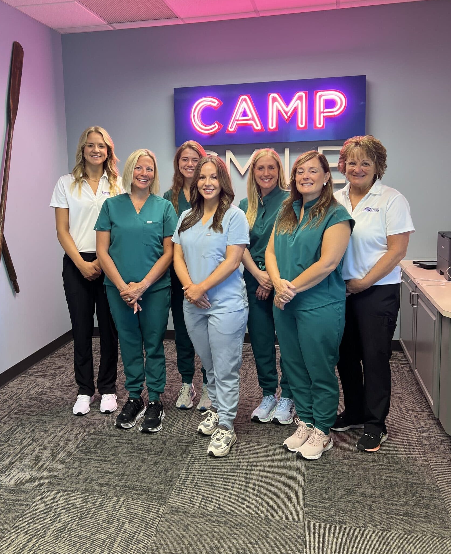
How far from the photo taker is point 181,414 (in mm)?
2799

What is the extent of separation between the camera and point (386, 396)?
7.74 feet

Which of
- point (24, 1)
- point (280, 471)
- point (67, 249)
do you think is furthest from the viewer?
point (24, 1)

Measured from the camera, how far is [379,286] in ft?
7.39

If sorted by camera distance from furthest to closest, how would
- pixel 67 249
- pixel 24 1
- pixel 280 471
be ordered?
1. pixel 24 1
2. pixel 67 249
3. pixel 280 471

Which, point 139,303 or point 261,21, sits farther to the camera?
point 261,21

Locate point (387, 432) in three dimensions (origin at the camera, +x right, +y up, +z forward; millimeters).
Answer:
(876, -841, 2568)

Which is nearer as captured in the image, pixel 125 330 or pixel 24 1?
pixel 125 330

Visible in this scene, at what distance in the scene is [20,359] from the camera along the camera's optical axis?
3531 mm

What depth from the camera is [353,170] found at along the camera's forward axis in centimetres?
224

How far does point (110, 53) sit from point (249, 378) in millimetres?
2898

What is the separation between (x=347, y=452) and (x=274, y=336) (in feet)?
2.30

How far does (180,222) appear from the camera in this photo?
2.43m

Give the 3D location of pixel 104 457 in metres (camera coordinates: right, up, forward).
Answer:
(-0.59, -0.89, 2.33)

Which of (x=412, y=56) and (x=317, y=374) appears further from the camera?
(x=412, y=56)

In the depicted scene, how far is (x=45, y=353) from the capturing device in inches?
152

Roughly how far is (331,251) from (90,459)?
5.00 ft

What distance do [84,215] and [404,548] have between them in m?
2.20

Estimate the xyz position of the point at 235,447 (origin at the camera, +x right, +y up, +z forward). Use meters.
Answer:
(0.05, -0.87, 2.42)

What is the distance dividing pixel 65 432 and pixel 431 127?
3.33 m

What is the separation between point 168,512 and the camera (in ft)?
6.32

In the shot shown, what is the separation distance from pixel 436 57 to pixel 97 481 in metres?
3.61

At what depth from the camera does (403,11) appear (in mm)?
3516
